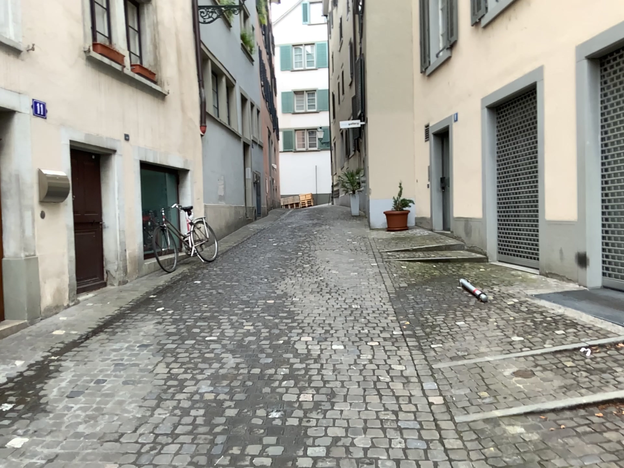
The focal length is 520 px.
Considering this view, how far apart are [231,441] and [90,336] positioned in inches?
92.8

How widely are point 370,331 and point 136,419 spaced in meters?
2.19

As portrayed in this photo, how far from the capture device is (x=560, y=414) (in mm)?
2900

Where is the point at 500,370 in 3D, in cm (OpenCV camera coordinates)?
(131, 92, 350)

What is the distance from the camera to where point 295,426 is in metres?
2.90

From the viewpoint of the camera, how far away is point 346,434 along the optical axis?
2812 mm

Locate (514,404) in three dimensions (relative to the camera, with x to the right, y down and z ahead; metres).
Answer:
(1.22, 1.00, 3.03)

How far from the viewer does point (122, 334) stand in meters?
4.62

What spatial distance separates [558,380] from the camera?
10.8ft

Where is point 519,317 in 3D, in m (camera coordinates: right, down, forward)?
(1.90, 0.74, 4.62)

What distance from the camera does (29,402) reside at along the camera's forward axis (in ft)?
10.6

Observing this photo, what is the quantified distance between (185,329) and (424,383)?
2.29 metres

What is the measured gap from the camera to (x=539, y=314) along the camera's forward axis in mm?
4641

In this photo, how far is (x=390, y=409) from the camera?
10.1ft

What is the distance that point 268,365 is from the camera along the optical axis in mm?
3795
